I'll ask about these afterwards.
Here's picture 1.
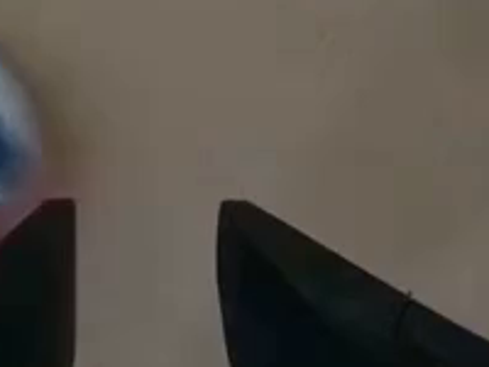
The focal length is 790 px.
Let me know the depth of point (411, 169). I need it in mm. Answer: 155 mm
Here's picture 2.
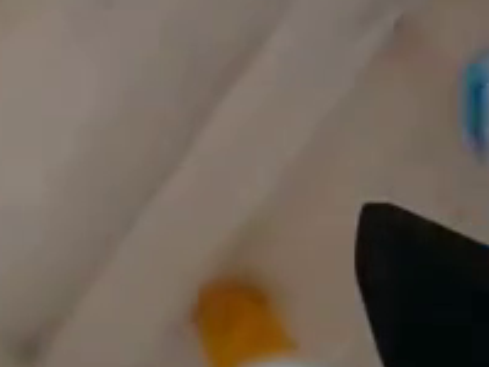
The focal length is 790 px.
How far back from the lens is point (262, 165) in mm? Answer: 374 mm
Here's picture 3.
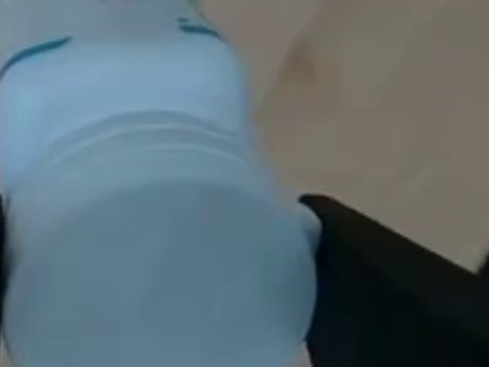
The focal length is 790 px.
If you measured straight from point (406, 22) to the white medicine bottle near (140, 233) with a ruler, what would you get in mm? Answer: 279 mm
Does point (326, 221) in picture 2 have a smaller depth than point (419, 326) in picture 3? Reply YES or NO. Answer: NO
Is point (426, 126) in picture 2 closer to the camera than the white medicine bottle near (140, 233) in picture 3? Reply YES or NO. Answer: NO
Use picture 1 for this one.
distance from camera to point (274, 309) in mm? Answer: 87 mm
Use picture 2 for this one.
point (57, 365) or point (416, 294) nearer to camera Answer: point (416, 294)
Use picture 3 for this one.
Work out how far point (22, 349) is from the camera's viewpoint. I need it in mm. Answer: 96 mm
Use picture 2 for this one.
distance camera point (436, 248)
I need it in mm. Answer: 95 mm
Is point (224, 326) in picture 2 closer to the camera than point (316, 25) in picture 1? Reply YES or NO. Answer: NO
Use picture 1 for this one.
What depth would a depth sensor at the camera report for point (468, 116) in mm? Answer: 151 mm
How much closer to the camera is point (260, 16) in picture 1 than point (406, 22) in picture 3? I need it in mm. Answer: 199 mm
